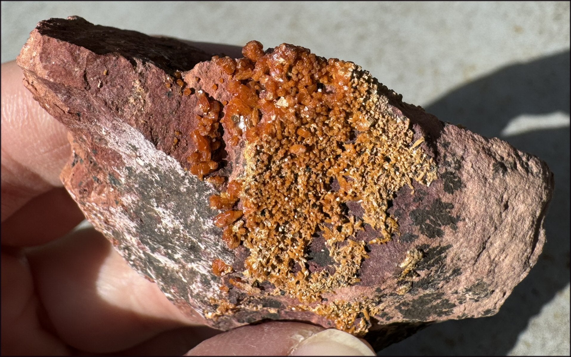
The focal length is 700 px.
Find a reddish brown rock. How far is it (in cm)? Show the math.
Location: (177, 213)
Endpoints: (26, 85), (525, 273)
Size in pixels = sqrt((525 - 26)^2 + (273 - 85)^2) = 533 px
Real size: about 9.2 cm
Depth = focal length * real size / size in pixels = 700 * 9.2 / 533 = 12.1 cm
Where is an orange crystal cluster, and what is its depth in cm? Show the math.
Location: (306, 164)
Endpoints: (306, 50), (315, 299)
Size in pixels = sqrt((315 - 306)^2 + (299 - 50)^2) = 249 px
Real size: about 4.1 cm
Depth = focal length * real size / size in pixels = 700 * 4.1 / 249 = 11.5 cm
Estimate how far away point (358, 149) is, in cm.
11.4
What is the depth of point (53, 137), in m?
0.163
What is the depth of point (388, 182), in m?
0.115
